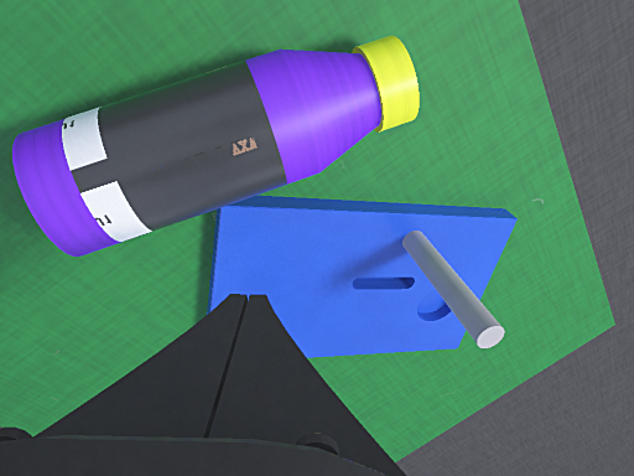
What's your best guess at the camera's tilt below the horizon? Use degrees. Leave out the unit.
54
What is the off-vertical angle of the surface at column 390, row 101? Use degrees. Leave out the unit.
89
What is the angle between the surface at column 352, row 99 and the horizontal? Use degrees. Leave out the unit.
26
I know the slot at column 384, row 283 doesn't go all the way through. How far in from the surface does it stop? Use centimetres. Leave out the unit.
1
